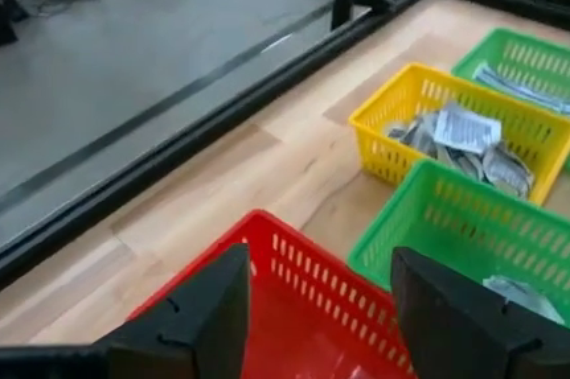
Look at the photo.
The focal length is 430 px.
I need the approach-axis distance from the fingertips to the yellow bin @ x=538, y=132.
10.2 inches
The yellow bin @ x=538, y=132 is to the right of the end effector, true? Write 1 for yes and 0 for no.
1
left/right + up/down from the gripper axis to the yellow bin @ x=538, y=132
8.0 inches to the right / 0.9 inches down
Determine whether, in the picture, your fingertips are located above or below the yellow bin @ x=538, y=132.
below
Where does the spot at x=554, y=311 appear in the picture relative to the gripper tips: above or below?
below
